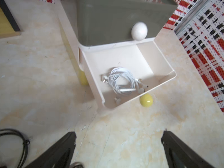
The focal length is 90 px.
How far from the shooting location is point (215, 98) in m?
0.48

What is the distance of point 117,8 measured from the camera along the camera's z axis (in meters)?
0.13

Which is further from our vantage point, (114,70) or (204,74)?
(204,74)

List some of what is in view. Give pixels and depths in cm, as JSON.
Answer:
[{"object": "dark grey tier", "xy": [114, 19], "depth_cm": 13.8}, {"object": "white knob", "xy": [139, 31], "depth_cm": 15.8}, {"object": "yellow knob", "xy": [146, 100], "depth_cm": 19.0}, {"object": "coiled white earphones", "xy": [120, 79], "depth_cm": 23.3}, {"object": "mustard tier", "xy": [83, 78], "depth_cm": 24.4}]

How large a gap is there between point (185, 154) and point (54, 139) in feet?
0.80

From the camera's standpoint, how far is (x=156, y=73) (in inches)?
10.61

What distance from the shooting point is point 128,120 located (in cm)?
27.7

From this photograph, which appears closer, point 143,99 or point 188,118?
point 143,99

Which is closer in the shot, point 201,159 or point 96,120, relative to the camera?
point 201,159

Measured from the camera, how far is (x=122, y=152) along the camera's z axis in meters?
0.24

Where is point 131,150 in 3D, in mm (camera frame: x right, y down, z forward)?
(53, 163, 246)

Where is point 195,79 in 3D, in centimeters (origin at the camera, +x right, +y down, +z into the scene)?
(44.0, -2.4, 46.3)

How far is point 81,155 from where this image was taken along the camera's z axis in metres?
0.22

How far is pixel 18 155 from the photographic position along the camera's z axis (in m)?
0.19

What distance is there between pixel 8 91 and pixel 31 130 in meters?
0.10

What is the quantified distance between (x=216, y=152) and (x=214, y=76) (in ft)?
1.23

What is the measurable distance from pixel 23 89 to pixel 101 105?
21.7 centimetres

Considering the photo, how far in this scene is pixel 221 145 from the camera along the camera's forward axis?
0.33m
